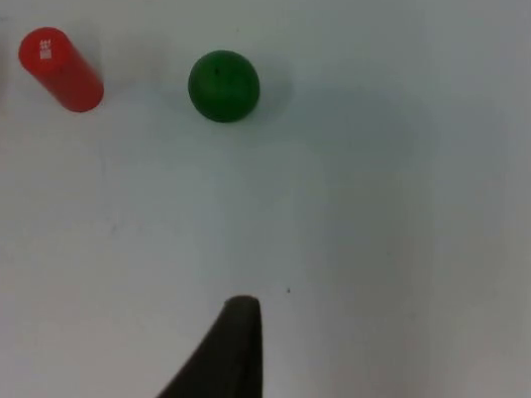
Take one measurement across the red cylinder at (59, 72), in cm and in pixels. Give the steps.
Physical size ≈ 2.7 cm
Edge pixels: (45, 87), (78, 53)
Apparent size = √((78 - 45)² + (87 - 53)²) = 47 px
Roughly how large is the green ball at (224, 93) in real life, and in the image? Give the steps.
Physical size ≈ 4.2 cm
Edge pixels: (224, 51), (224, 121)
Apparent size = 121 - 51 = 70 px
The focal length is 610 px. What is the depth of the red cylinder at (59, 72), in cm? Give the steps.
Depth = focal length · physical size / apparent size = 610 · 2.7 / 47 = 35.0 cm
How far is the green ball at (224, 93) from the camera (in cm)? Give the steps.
Depth = focal length · physical size / apparent size = 610 · 4.2 / 70 = 36.6 cm
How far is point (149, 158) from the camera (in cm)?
39.1
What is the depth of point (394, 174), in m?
0.387
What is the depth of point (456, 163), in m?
0.390
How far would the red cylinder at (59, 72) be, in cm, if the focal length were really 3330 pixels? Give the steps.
Depth = focal length · physical size / apparent size = 3330 · 2.7 / 47 = 191.3 cm
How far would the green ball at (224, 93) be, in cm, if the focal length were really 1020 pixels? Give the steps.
Depth = focal length · physical size / apparent size = 1020 · 4.2 / 70 = 61.2 cm
